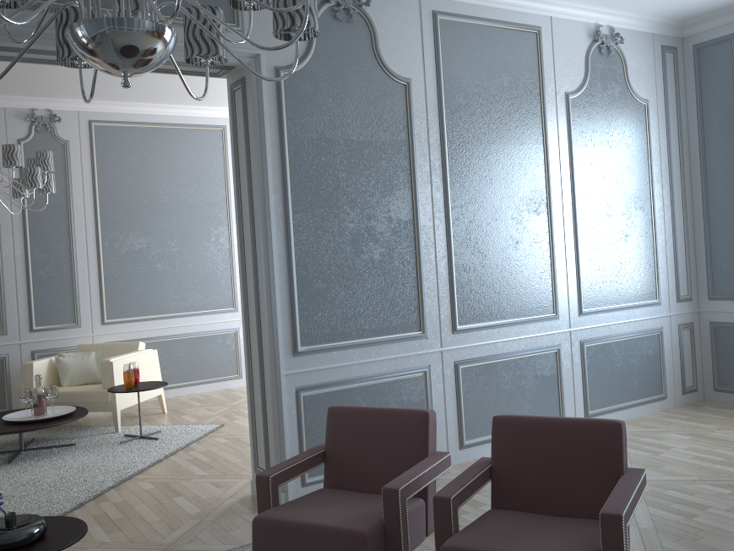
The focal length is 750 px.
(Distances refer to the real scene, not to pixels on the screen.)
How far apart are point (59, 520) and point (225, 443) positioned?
8.56ft

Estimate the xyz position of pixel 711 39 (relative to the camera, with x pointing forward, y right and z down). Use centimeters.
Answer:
(520, 243, -167)

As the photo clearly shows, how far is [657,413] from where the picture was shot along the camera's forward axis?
203 inches

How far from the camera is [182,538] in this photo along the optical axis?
11.2 feet

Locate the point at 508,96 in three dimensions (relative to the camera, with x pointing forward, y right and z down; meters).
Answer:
(4.51, 0.86, -1.09)

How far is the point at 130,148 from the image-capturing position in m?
6.93

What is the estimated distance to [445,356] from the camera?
13.9ft

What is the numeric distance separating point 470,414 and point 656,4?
294 cm

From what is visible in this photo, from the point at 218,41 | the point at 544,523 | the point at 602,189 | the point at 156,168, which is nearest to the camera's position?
the point at 218,41

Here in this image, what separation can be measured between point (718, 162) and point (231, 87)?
348 centimetres

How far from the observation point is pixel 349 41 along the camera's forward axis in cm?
393

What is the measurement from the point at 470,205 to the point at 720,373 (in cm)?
245

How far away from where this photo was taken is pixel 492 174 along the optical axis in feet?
14.5

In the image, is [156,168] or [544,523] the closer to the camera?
[544,523]

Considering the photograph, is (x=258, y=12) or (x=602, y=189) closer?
(x=258, y=12)

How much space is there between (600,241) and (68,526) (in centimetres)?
365

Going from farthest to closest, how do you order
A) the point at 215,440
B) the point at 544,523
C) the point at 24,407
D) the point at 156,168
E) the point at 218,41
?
the point at 156,168 → the point at 24,407 → the point at 215,440 → the point at 544,523 → the point at 218,41

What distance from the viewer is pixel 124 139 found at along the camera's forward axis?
22.6 ft

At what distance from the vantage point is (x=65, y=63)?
2.07 metres

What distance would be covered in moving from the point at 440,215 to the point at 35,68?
3.35m

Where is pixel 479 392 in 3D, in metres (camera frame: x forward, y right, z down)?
(4.36, 0.65, 0.68)

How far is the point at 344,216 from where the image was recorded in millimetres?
3904
